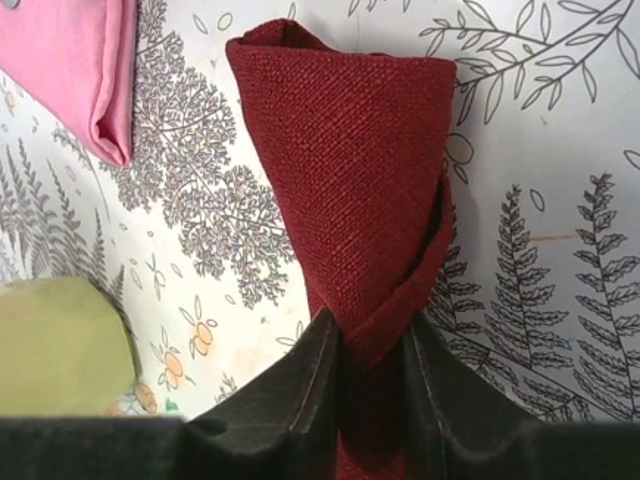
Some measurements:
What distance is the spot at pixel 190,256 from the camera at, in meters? Estimated at 0.226 m.
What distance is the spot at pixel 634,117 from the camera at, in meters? Estimated at 0.104 m.
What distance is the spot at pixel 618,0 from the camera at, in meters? Estimated at 0.101 m.
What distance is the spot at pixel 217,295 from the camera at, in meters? Estimated at 0.222 m.
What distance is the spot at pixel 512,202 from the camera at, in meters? Estimated at 0.127 m.
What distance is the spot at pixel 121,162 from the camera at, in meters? Estimated at 0.232 m.
